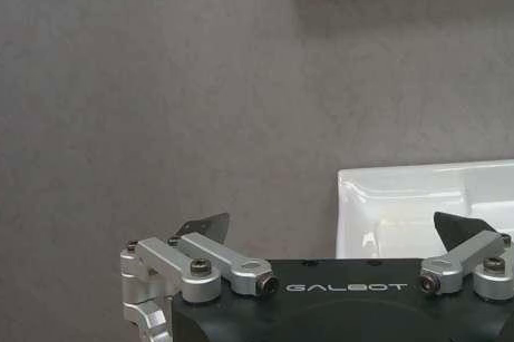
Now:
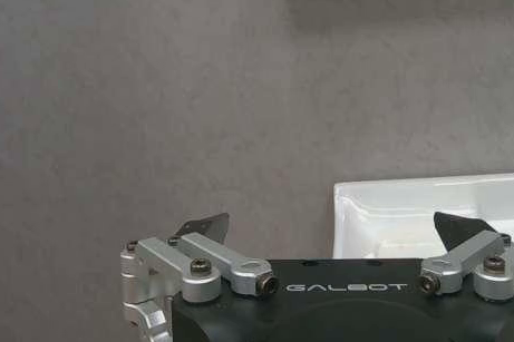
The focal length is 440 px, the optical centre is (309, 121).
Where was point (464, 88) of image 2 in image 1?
[454, 85]
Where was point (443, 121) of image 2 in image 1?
[435, 115]
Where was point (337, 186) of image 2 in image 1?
[340, 173]
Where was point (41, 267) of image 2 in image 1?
[72, 249]
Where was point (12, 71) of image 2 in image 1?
[49, 71]
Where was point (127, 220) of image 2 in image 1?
[150, 205]
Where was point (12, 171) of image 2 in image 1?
[47, 160]
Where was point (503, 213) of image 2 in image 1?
[489, 196]
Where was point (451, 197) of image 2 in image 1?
[442, 182]
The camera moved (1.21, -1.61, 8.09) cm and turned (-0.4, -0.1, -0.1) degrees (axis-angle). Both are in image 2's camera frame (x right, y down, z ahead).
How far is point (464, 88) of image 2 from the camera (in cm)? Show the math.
Match in image 1: (454, 85)
Lens distortion: small
Corrected for the turn = (454, 85) rotated by (0.4, 0.1, 0.1) degrees = (455, 82)
Parallax in x = 455 - 464 = -9 px, too small to triangulate
Estimated depth ≈ 66.7 cm
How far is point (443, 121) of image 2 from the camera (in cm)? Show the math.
Match in image 1: (435, 115)
Lens distortion: small
Corrected for the turn = (435, 115) rotated by (0.4, 0.1, 0.1) degrees = (436, 112)
Parallax in y = 112 - 121 = -9 px, too small to triangulate
Estimated depth ≈ 67.9 cm
